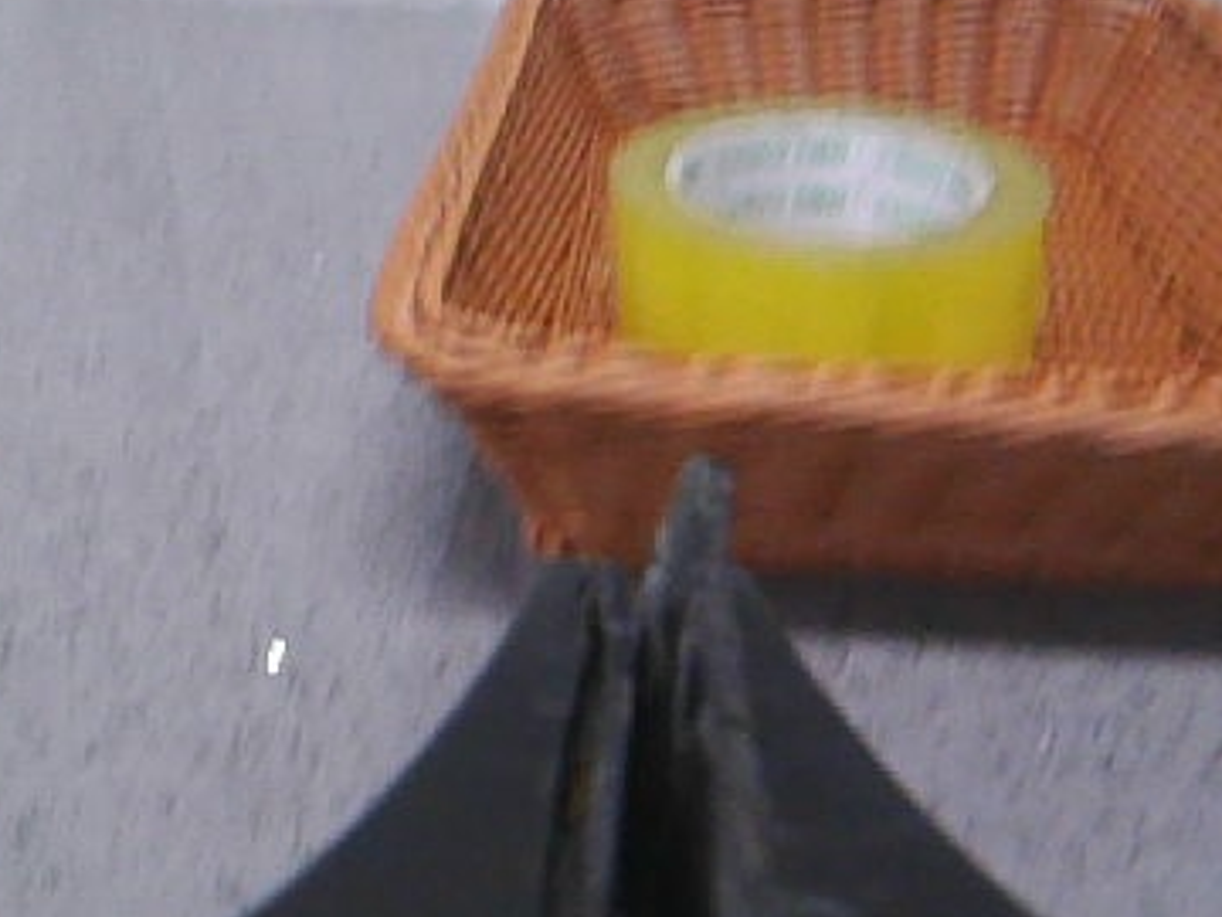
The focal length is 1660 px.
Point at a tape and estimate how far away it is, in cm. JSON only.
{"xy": [795, 253], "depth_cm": 37.8}
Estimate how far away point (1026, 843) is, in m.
0.298
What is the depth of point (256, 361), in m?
0.456
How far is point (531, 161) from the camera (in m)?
0.486
